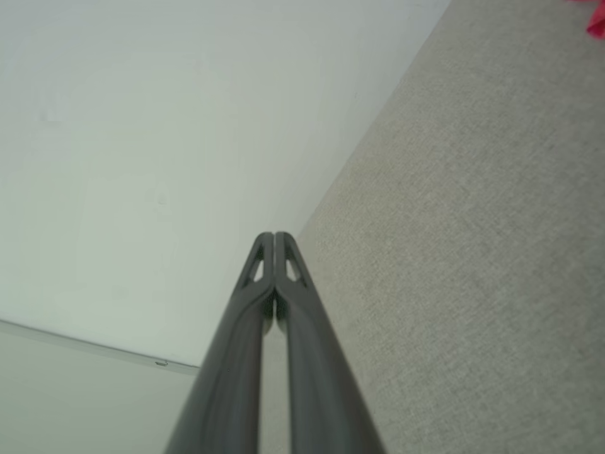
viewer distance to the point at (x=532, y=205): 16.4 cm
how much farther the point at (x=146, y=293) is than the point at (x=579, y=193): 70.5 cm
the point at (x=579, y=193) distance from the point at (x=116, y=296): 99.7 cm
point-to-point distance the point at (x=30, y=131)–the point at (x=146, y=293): 50.8 cm
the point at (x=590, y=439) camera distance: 11.8 cm
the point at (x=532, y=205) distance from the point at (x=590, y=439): 10.1 cm
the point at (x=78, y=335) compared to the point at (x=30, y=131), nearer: the point at (x=30, y=131)
